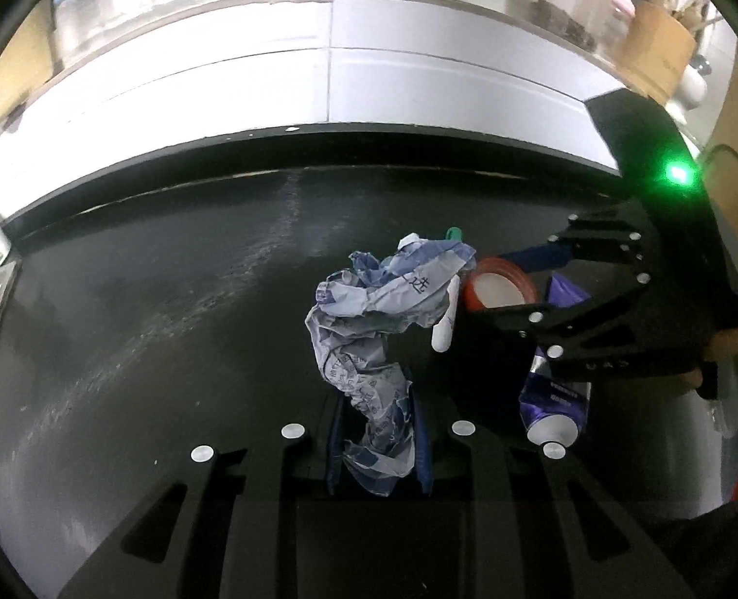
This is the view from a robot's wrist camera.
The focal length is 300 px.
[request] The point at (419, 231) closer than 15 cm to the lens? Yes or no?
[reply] No
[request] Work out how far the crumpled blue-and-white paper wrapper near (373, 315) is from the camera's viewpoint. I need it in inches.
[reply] 3.9 in
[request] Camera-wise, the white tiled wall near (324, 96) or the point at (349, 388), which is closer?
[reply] The point at (349, 388)
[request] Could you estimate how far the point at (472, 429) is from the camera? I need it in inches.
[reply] 2.9 in
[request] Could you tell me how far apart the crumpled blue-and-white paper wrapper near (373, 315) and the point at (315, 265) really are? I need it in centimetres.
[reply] 11.1 cm
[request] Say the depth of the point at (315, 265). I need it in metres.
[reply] 0.199 m
